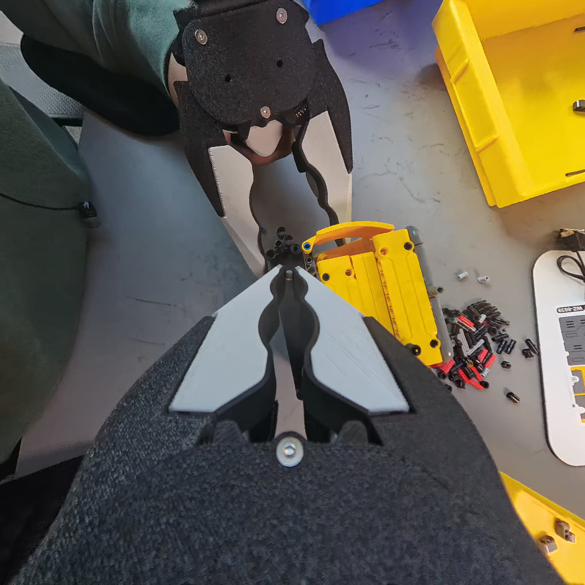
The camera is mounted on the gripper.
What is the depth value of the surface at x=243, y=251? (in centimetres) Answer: 18.2 centimetres
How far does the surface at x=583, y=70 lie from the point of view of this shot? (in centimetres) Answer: 29.2 centimetres
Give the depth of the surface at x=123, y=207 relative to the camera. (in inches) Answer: 9.3 inches
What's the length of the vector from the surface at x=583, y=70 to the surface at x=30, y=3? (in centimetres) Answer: 56.2 centimetres
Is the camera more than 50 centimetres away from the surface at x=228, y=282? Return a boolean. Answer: false
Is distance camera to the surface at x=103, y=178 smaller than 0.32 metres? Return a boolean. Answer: true
